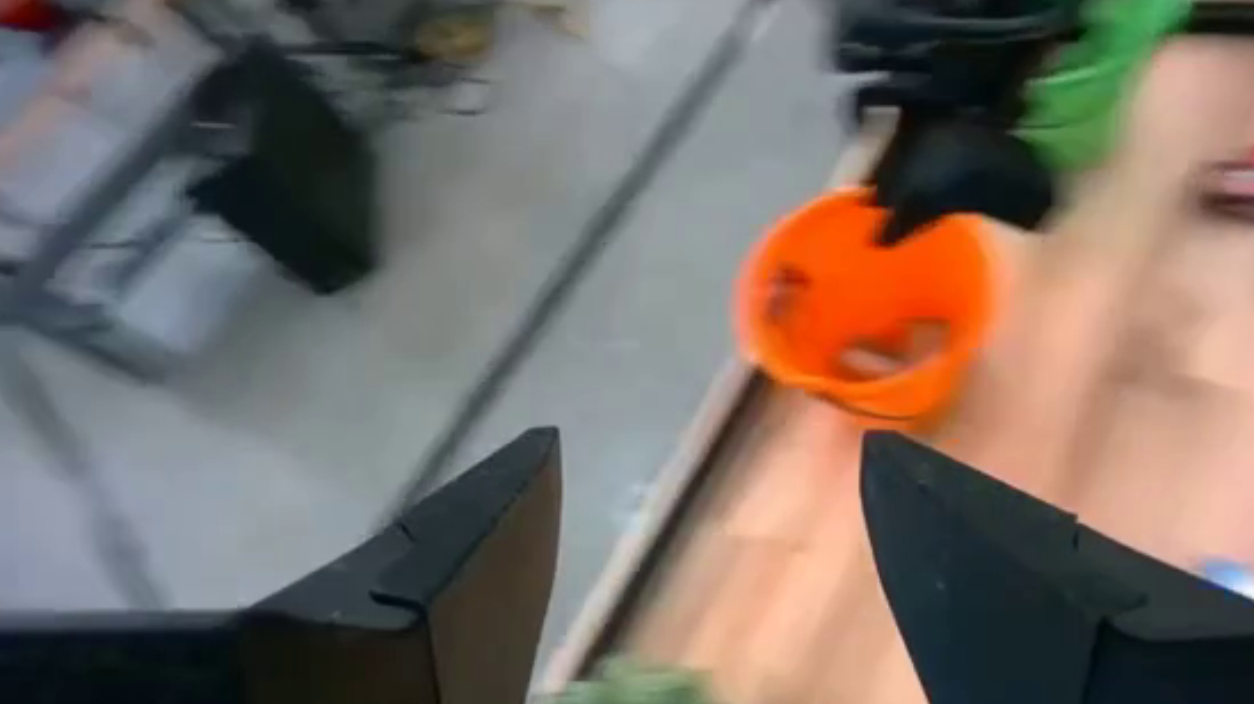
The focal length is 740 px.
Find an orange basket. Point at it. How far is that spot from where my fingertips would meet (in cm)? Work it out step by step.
Where the fingertips would meet: pixel (715, 461), depth ≈ 11.0 cm
Orange basket: pixel (871, 289), depth ≈ 59.4 cm
Forward = object depth - fingertip depth = 59.4 - 11.0 = 48.4 cm
Right of the fingertips ≈ 17.0 cm
Down from the fingertips ≈ -5.3 cm
Straight-line distance = √(forward² + right² + down²) = √(48.4² + 17.0² + (-5.3)²) = 51.6 cm
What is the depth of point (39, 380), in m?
2.97
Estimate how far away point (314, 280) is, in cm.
234.1
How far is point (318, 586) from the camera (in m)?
0.06
